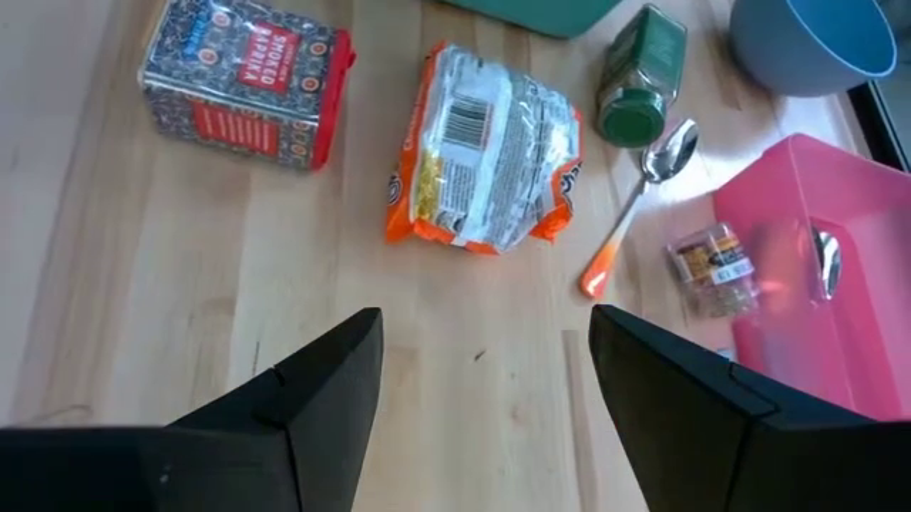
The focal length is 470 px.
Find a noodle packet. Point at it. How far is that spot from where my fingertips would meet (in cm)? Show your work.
Where the fingertips would meet: pixel (498, 331), depth: about 10.9 cm
Noodle packet: pixel (481, 182), depth: about 24.8 cm
Ahead = object depth - fingertip depth = 24.8 - 10.9 = 13.9 cm
Right of the fingertips: about 0.4 cm
Down from the fingertips: about -5.6 cm
Total distance = sqrt(ahead^2 + right^2 + down^2) = sqrt(13.9^2 + 0.4^2 + (-5.6)^2) = 15.0 cm
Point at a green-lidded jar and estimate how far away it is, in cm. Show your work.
Position in the image: (646, 51)
Edge pixels: (604, 69), (679, 85)
Size in the image = sqrt((679 - 604)^2 + (85 - 69)^2) = 77 px
True size: about 5.5 cm
Depth = focal length * true size / size in the image = 470 * 5.5 / 77 = 33.6 cm
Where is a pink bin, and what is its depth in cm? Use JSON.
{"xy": [830, 346], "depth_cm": 26.4}
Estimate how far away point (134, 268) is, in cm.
20.5
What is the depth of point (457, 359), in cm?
24.6
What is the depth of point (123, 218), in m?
0.210
